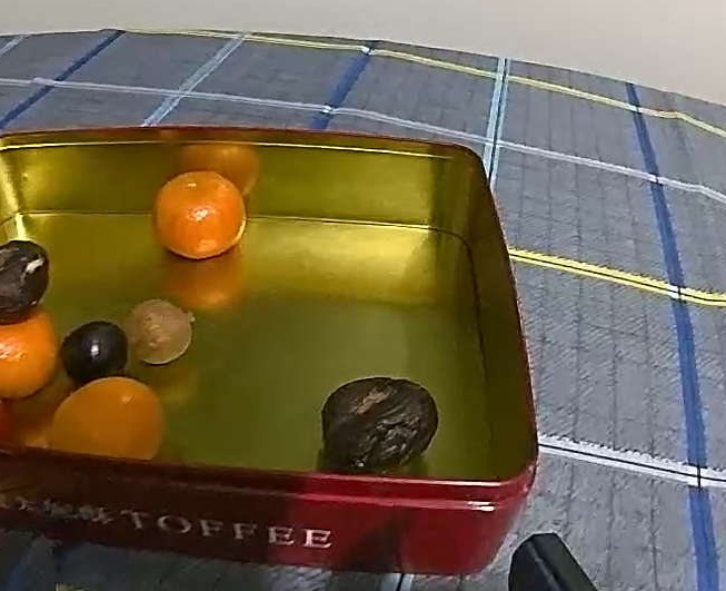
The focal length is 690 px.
depth of the spot at pixel (125, 42)
[m] Digits only.
Answer: 0.51
What's the range from the camera to the spot at pixel (478, 574)? [m] Digits only.
Answer: 0.20
How far does the camera sit from the spot at pixel (286, 81)? [m] Digits only.
Answer: 0.46
camera to the spot at pixel (368, 31) distance pls
[m] Digits only.
Answer: 0.64
Distance of the spot at pixel (547, 562) from camera < 0.2 metres? (Y/N)
Answer: Y
From where this photo was taken, how far away is the spot at pixel (291, 426)? [m] Digits only.
Answer: 0.24
